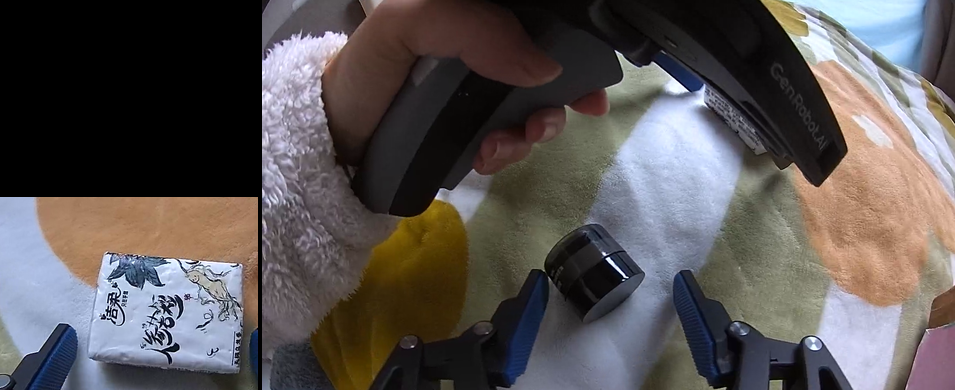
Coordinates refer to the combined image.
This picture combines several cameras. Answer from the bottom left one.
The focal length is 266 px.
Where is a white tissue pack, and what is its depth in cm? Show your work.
Pixel: (167, 314)
Edges: (93, 306), (242, 319)
Apparent size = √((242 - 93)² + (319 - 306)²) = 150 px
Real size ≈ 6.1 cm
Distance = focal length × real size / apparent size = 266 × 6.1 / 150 = 10.8 cm
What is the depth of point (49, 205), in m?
0.148
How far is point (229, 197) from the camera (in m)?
0.153
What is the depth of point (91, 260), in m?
0.134
